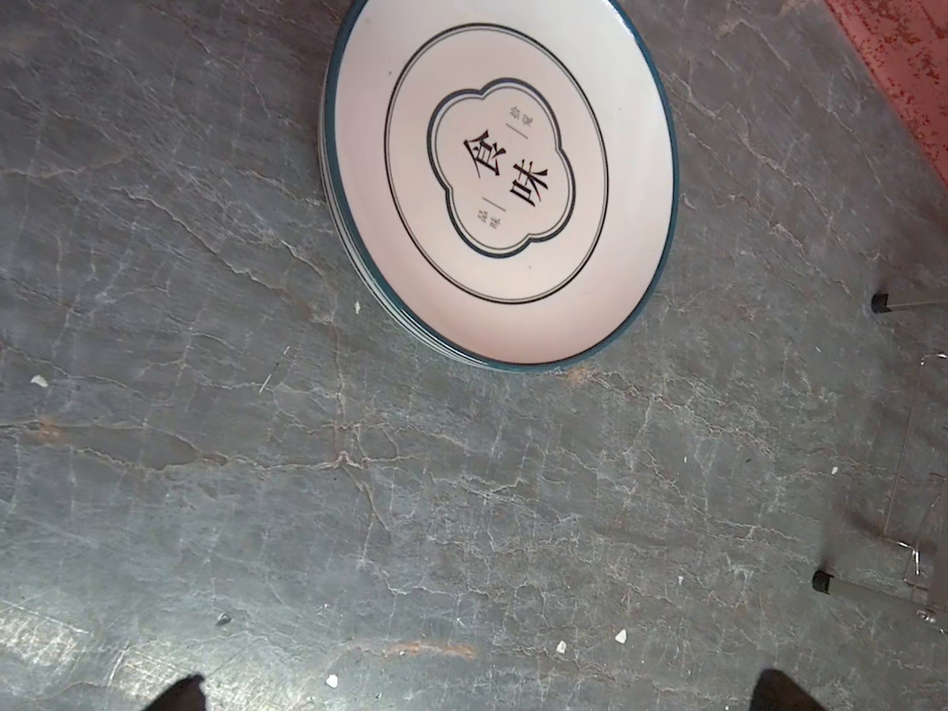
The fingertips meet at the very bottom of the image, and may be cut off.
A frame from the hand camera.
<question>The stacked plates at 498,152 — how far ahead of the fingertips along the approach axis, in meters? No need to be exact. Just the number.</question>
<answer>0.26</answer>
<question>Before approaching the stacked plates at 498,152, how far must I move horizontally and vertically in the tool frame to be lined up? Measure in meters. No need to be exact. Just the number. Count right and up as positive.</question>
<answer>0.01, 0.06</answer>
